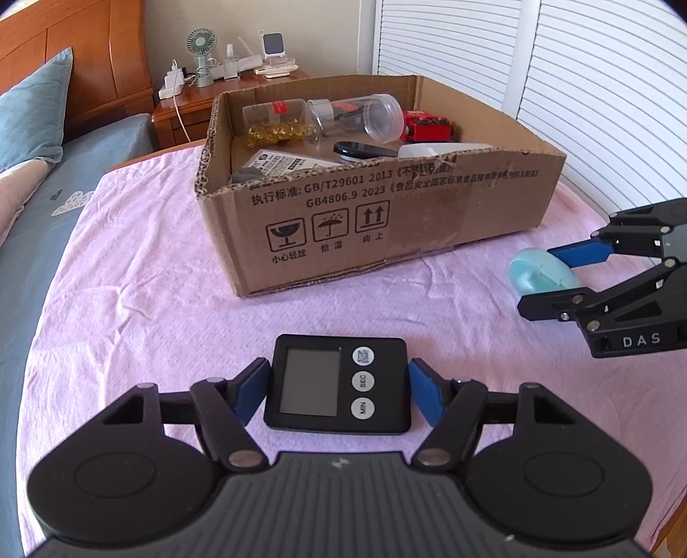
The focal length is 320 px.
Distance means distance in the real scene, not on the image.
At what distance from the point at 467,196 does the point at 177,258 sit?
207 millimetres

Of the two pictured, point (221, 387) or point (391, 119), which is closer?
point (221, 387)

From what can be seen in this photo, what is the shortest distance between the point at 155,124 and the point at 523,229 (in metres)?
0.889

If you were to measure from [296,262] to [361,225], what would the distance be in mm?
43

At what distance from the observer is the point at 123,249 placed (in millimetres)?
225

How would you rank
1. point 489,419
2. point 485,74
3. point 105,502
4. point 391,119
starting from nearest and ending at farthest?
point 105,502 → point 489,419 → point 391,119 → point 485,74

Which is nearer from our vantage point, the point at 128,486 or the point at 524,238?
the point at 128,486

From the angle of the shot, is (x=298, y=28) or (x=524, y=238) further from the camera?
(x=298, y=28)

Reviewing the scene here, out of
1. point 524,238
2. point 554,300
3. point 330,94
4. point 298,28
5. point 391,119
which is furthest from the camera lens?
point 298,28

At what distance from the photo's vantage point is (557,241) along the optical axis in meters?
0.238

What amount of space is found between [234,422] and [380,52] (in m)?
1.340

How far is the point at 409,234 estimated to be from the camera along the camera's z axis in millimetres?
195

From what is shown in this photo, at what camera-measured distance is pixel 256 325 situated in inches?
7.12

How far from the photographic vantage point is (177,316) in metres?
0.183

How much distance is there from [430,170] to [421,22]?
95.2 centimetres

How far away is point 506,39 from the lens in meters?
0.471

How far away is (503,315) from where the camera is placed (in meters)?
0.187

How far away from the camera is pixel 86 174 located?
0.505 metres

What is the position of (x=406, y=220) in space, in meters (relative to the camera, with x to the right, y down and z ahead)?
(0.039, -0.040, 0.185)

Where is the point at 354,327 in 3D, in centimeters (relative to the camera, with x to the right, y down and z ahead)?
(0.8, 2.2, 18.2)

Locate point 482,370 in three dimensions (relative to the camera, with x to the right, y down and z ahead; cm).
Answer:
(7.9, 4.6, 16.2)

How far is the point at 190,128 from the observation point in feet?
2.381

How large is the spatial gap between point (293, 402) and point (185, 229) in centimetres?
17.7
